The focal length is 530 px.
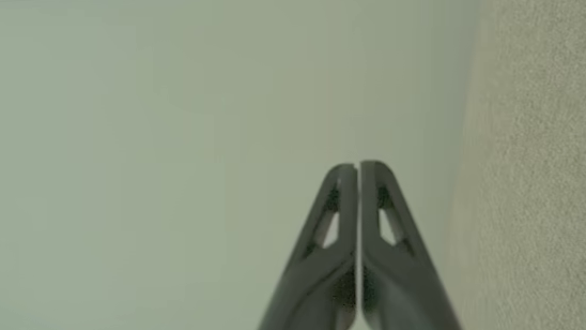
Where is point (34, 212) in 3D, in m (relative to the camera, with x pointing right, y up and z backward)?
(-0.405, -0.074, -0.867)

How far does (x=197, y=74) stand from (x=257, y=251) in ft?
1.118

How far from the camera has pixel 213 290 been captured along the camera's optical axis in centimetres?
98.3

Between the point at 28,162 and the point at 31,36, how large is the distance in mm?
203

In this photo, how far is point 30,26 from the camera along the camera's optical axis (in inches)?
27.40

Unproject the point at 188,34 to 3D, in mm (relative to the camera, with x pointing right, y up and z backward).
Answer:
(-139, 174, -710)

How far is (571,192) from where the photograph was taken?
0.240 meters

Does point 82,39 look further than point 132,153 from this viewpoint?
No

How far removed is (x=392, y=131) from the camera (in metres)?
0.798

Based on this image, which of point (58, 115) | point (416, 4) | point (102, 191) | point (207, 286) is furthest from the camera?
point (207, 286)

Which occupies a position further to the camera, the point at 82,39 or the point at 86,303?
the point at 86,303

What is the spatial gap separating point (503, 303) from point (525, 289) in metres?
0.044

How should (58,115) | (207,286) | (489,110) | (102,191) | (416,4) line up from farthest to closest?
(207,286) > (102,191) > (58,115) > (416,4) > (489,110)

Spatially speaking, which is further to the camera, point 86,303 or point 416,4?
point 86,303

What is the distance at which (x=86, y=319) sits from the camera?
101.3 cm

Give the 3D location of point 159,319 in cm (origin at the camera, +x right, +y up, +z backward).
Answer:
(-24.6, -28.7, -102.1)

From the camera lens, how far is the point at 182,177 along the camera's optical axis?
2.751 feet

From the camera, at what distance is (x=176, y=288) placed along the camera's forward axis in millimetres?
977

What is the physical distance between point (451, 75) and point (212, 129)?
14.18 inches

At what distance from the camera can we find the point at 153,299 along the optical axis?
99.0 cm

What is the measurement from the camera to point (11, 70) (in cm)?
72.9

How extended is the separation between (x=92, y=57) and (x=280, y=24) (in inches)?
10.11

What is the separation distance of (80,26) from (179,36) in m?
0.124
